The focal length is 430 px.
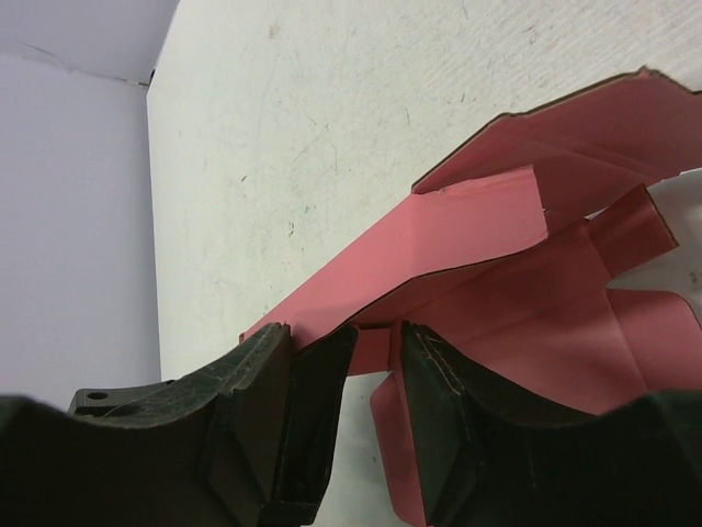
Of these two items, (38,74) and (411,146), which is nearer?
(411,146)

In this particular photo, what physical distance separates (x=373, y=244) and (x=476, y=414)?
0.06m

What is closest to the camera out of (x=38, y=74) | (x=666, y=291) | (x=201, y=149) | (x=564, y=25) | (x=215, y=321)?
(x=666, y=291)

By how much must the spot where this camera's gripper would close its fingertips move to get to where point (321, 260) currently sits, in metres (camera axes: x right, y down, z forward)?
(-0.015, -0.020, 0.139)

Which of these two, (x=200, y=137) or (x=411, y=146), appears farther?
(x=200, y=137)

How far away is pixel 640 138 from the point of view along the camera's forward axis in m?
0.10

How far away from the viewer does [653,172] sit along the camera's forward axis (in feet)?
0.36

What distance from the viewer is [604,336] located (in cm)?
14.0

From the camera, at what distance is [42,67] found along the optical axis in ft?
2.39

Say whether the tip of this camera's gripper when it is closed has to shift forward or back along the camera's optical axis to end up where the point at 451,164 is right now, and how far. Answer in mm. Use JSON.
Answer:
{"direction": "back", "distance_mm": 56}

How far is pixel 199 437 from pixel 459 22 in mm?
203

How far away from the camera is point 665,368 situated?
12.5 cm

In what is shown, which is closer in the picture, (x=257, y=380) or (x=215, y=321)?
(x=257, y=380)

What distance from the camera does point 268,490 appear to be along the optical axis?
114mm

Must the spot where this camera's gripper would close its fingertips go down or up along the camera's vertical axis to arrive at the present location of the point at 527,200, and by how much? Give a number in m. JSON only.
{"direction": "up", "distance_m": 0.032}

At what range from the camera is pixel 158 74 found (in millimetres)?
732

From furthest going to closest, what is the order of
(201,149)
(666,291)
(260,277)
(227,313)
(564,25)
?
(201,149) → (227,313) → (260,277) → (564,25) → (666,291)

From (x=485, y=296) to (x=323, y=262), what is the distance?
13.9cm

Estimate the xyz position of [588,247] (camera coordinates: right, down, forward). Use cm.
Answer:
(7.9, -0.5, 14.1)

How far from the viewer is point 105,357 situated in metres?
0.68

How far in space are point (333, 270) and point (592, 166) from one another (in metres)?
0.07

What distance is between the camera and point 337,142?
0.905ft

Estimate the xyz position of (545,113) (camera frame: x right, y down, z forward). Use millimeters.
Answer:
(38, -29, 83)

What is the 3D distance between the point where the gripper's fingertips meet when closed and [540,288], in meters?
0.07

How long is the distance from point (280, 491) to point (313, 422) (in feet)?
0.10

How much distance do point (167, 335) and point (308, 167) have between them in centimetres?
44.9

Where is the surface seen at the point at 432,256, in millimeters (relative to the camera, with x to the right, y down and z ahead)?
(19, -1, 97)
